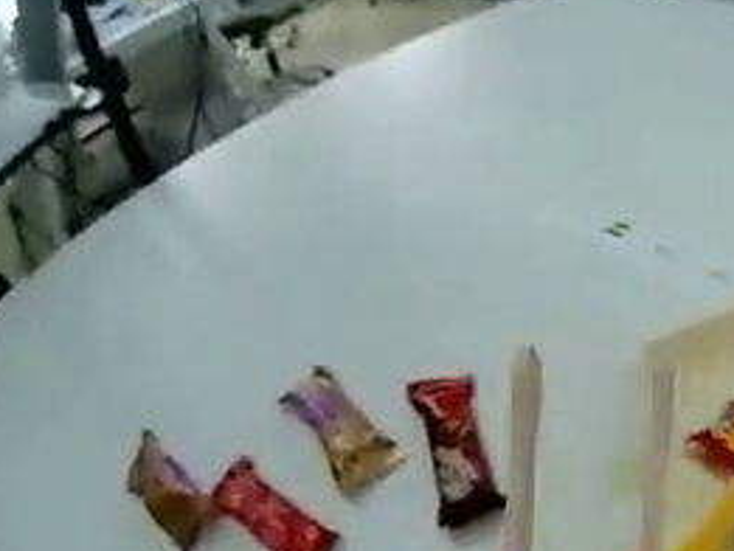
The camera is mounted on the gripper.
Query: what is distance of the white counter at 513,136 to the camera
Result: 51.9 centimetres
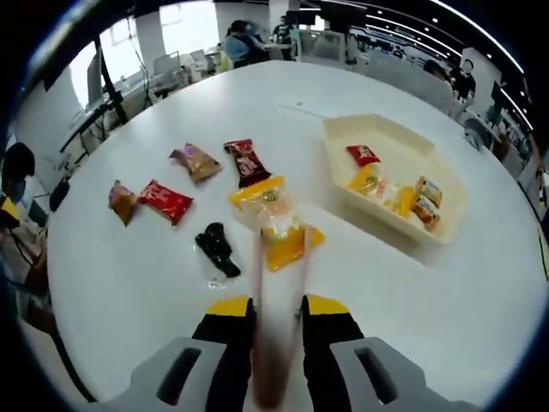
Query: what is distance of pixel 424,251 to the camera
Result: 13.3 centimetres
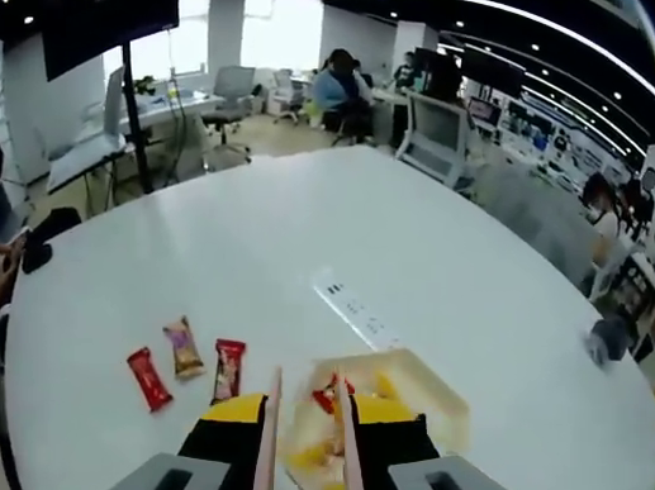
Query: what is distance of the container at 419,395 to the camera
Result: 27.3 centimetres
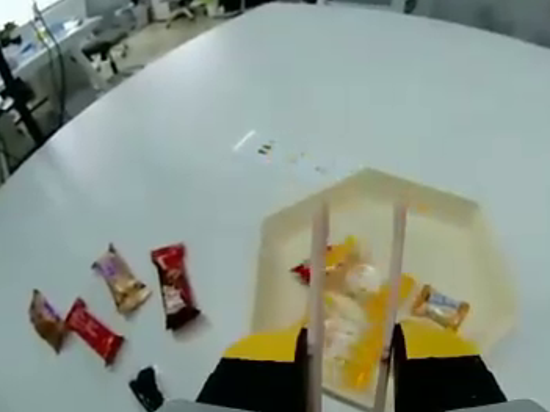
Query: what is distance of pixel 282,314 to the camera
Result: 25.8 centimetres
